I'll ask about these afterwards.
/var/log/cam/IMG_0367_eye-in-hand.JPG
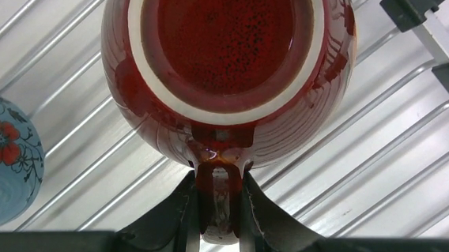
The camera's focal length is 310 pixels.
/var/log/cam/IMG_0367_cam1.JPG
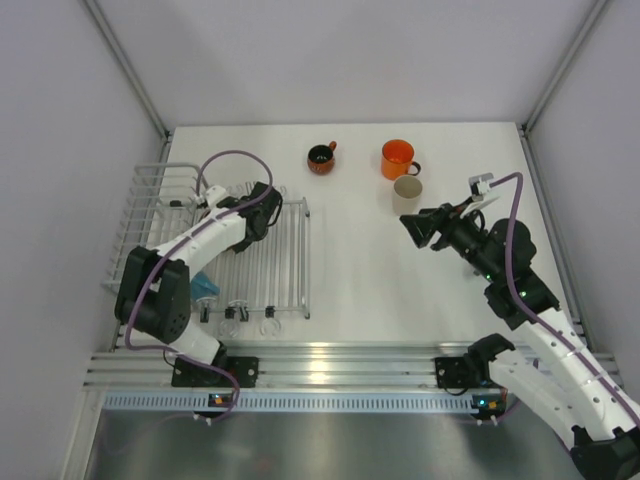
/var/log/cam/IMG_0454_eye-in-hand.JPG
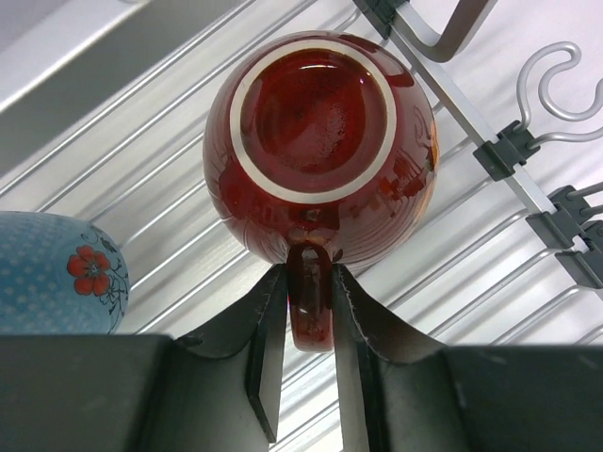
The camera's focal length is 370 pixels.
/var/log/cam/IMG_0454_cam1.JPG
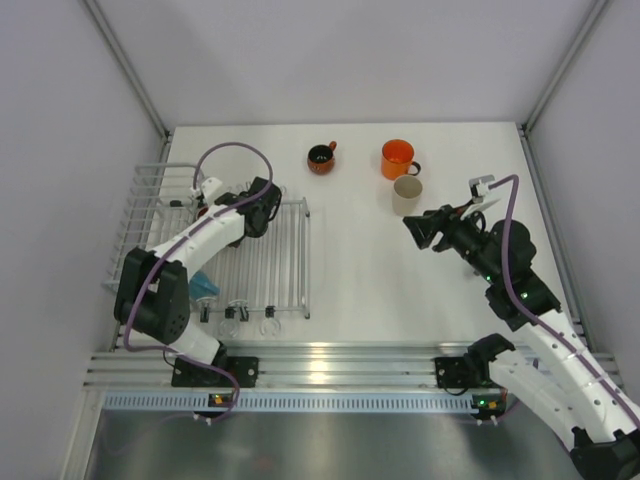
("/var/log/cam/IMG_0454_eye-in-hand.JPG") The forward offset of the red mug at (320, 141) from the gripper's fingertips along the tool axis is 2.3 centimetres.
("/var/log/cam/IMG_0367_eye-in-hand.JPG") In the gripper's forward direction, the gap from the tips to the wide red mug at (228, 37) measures 1.1 centimetres.
